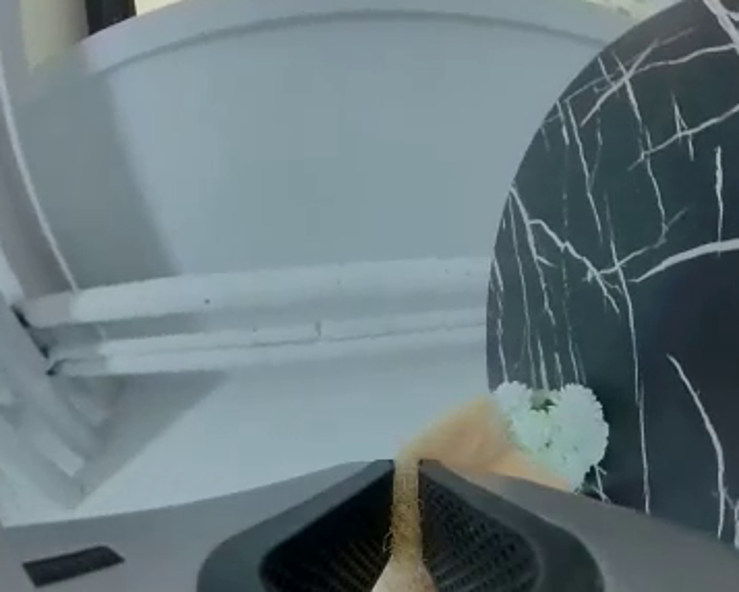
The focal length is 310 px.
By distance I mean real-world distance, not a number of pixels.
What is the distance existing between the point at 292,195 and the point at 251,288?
0.254m

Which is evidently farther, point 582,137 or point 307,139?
point 307,139

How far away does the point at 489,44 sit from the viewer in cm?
58.2

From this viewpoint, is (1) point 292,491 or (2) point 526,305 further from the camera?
(2) point 526,305

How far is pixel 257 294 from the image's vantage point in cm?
67.1

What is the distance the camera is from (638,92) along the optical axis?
0.190 metres

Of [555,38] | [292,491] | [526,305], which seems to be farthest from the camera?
[555,38]

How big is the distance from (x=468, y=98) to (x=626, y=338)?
0.649 meters

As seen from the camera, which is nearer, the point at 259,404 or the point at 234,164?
the point at 234,164

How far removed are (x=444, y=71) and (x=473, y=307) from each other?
568 millimetres

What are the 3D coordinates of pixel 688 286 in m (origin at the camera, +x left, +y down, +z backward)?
(-0.249, -0.010, -0.173)

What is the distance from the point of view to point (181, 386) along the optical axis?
43.78 inches

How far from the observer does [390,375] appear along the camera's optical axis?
1.059 meters

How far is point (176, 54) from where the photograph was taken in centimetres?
56.0

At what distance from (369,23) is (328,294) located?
0.604 m

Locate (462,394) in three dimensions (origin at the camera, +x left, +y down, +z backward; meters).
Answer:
(-0.304, 0.326, -0.968)

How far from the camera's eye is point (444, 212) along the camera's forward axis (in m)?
0.780

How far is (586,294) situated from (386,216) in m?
0.558

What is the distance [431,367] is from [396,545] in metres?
1.015

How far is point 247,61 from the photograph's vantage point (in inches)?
23.18

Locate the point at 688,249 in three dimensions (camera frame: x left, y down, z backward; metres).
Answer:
(-0.247, -0.040, -0.171)

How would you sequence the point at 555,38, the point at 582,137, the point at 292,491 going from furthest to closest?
the point at 555,38 > the point at 582,137 > the point at 292,491

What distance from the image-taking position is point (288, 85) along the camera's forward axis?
0.625 metres
